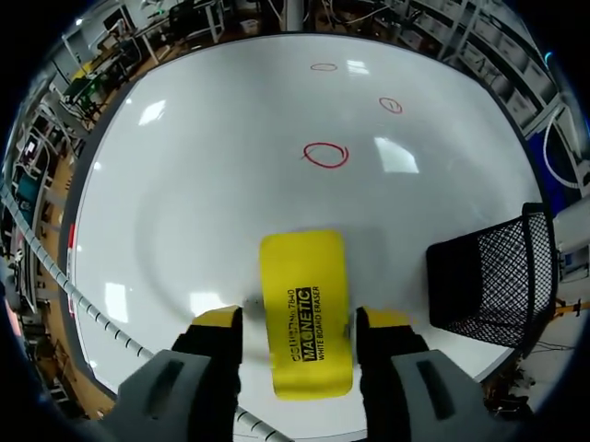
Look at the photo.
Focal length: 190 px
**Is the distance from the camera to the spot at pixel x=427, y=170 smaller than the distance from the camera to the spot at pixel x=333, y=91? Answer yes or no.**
yes

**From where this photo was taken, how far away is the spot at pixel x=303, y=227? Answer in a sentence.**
In this image, the depth of the spot at pixel x=303, y=227 is roughly 14.0 cm.

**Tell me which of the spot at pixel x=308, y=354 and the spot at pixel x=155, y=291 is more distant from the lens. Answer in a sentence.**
In terms of distance to the camera, between the spot at pixel x=308, y=354 and the spot at pixel x=155, y=291 the larger belongs to the spot at pixel x=155, y=291.

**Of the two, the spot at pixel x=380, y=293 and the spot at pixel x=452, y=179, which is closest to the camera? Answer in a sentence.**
Of the spot at pixel x=452, y=179 and the spot at pixel x=380, y=293, the one nearer the lens is the spot at pixel x=380, y=293.

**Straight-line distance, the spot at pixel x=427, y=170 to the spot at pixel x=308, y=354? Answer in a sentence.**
Measured in 3D, the distance from the spot at pixel x=427, y=170 to the spot at pixel x=308, y=354 is 18.4 cm.

